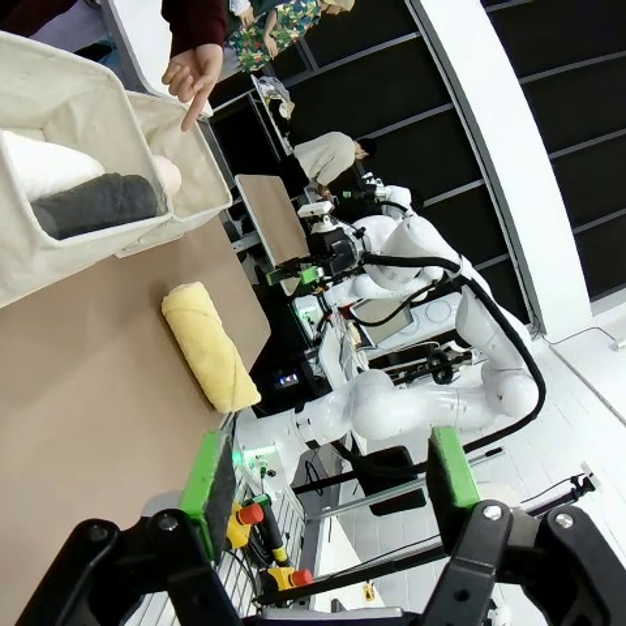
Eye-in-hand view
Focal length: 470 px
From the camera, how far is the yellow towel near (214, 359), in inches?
28.1 in
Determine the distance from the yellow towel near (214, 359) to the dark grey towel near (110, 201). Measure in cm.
32.0 cm
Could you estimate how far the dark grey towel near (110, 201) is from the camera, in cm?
46.2 cm
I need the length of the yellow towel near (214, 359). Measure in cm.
21.4 cm
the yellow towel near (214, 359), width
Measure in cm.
7.4 cm
